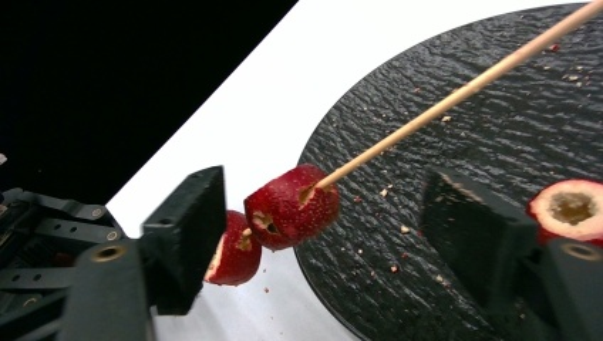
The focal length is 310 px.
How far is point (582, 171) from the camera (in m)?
0.129
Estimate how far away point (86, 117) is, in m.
0.884
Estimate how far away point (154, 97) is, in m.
0.980
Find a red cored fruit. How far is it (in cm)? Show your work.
Position in the image: (292, 209)
Endpoints: (253, 230), (334, 185)
Size in pixels = √((334 − 253)² + (230 − 185)²) = 93 px
True size ≈ 3.2 cm
Depth = focal length × true size ÷ size in pixels = 310 × 3.2 ÷ 93 = 10.7 cm
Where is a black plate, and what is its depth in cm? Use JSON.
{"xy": [519, 139], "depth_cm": 15.3}
